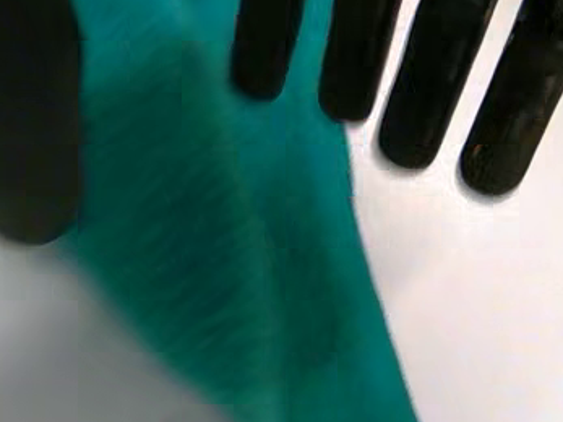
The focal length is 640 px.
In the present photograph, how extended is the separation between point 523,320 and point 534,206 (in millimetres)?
83

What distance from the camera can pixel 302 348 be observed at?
21.5 centimetres

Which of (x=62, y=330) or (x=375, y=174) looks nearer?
(x=62, y=330)

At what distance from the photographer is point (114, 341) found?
186 millimetres

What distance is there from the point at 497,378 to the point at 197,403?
133 mm

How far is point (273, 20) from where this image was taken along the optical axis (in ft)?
0.502

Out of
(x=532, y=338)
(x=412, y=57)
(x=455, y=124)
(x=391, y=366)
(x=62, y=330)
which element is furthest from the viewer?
(x=455, y=124)

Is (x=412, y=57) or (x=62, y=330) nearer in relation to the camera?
(x=412, y=57)

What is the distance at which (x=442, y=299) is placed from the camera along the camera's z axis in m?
0.267

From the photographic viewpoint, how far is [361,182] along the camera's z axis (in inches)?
11.08

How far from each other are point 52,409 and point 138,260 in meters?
0.053

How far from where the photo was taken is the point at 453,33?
13.2cm

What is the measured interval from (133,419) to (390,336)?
10.0 cm

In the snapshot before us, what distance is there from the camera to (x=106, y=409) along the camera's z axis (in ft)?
0.571

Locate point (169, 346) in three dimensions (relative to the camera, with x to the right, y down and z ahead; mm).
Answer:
(-34, 41, 192)

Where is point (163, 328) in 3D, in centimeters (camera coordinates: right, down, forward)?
(-3.6, 3.6, 19.5)

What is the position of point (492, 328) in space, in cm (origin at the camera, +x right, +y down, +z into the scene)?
(9.0, 5.0, 27.3)

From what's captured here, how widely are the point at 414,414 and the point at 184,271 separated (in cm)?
9.5

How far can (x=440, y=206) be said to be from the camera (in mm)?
301

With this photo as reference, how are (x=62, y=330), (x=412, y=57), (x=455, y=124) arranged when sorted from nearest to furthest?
(x=412, y=57), (x=62, y=330), (x=455, y=124)

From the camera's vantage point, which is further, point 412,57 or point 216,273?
point 216,273

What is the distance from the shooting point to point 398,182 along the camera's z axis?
0.970 ft
